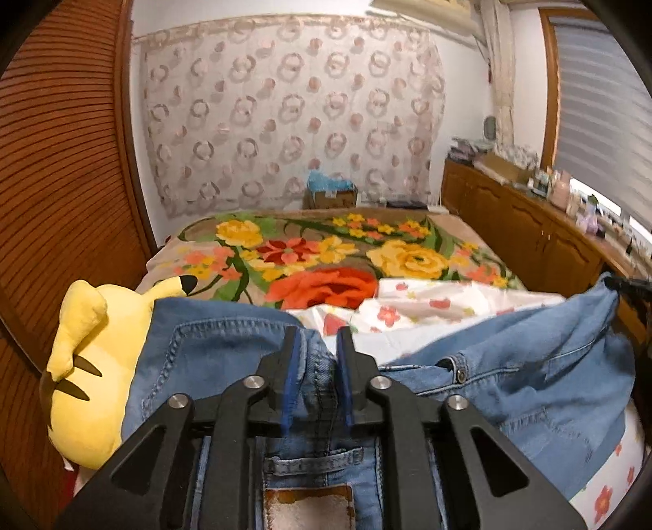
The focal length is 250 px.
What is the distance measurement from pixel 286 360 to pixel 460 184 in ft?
6.729

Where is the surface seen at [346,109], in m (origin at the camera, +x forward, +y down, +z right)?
(1.460, -1.144, 0.188)

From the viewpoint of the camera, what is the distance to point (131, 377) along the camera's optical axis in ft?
1.001

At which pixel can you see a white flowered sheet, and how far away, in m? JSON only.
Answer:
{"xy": [427, 305], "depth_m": 0.472}

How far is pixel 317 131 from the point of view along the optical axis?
153.5 centimetres

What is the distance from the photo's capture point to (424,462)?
0.144 feet

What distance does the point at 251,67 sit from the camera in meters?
1.176

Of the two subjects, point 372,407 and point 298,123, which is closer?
point 372,407

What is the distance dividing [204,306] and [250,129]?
64.83 inches

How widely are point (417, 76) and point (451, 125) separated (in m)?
0.494

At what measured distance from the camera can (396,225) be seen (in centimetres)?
111.4

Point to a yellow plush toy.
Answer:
(82, 367)

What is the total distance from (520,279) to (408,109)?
1.410 metres

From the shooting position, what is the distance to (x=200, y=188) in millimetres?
1614

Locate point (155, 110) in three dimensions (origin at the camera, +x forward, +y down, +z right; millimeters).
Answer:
(1187, -1145, -1135)

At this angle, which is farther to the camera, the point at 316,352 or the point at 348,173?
the point at 348,173

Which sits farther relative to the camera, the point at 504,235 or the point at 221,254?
the point at 504,235

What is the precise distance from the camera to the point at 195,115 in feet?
4.252

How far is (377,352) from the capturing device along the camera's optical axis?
25.0 cm
